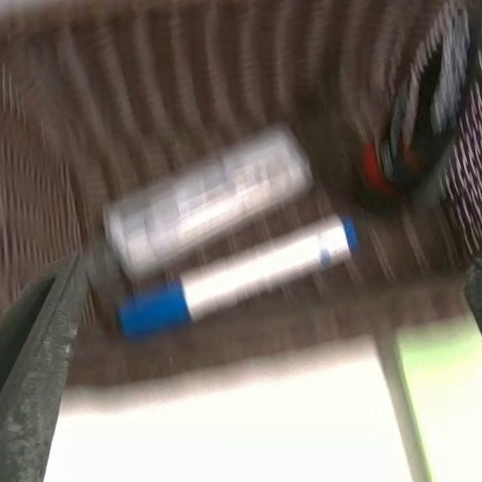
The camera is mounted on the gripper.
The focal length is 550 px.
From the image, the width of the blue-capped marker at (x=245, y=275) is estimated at 2.7 cm.
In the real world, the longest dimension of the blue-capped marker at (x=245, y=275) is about 15.8 cm.
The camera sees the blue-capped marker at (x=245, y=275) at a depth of 33.6 cm.
